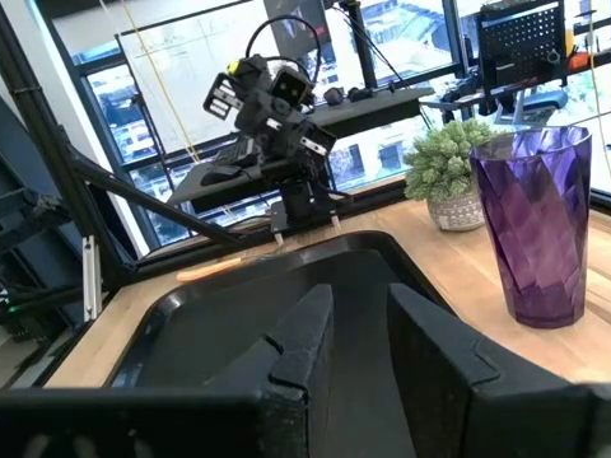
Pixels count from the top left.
Q: Camera distance of the spot at (498, 234)? Measure in cm.
A: around 33.6 cm
Q: Looking at this photo, would you say the spot at (157, 88) is nearer to the camera than the spot at (402, 243)?
A: no
Q: camera to the spot at (84, 263) distance pls
Measure in cm.
A: around 73.1 cm
Q: Guess how far the spot at (318, 216) is from the lens. Measure in cm.
A: around 75.4 cm
Q: How far is the spot at (163, 157) from me, looking through this camera? Measure in cm.
A: around 347.0 cm
Q: distance from camera to the spot at (555, 255)? Measure in cm.
A: around 31.4 cm
